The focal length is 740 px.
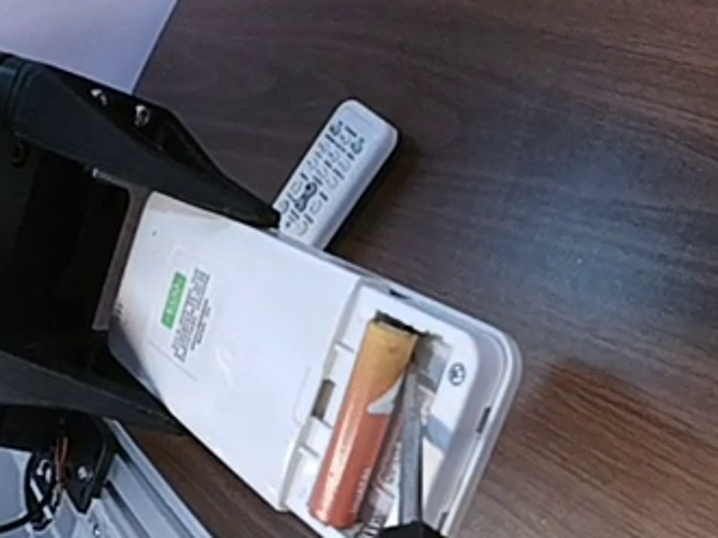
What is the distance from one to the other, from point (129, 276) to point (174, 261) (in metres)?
0.02

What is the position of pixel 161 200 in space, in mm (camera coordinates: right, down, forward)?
(-56, -20, 205)

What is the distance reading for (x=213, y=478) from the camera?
17.00 inches

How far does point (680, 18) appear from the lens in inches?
11.84

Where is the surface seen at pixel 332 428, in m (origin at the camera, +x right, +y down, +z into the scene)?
(-0.005, 0.032, 0.146)

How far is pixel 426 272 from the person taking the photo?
1.182 feet

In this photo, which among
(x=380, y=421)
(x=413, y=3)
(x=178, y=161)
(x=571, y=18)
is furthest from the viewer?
(x=413, y=3)

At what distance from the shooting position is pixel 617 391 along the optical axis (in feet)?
0.90

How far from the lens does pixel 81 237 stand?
20.7cm

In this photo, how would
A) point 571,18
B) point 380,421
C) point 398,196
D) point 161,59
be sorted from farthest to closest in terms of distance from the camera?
1. point 161,59
2. point 398,196
3. point 571,18
4. point 380,421

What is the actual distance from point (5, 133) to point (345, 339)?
0.396 ft

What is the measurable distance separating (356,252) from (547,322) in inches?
5.05

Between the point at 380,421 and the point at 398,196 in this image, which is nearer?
the point at 380,421

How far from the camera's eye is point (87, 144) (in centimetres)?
18.9

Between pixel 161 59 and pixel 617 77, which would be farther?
pixel 161 59

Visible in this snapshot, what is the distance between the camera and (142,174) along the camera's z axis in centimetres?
18.8

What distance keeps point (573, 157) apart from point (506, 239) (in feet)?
0.16

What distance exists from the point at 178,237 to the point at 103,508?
0.39 m

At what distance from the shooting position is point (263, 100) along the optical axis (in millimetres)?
515

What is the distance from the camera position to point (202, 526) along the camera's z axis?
0.42 metres

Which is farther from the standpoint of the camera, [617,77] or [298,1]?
[298,1]

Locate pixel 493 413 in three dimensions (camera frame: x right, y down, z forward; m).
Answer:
(0.024, 0.026, 0.129)

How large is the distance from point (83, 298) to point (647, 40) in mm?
261
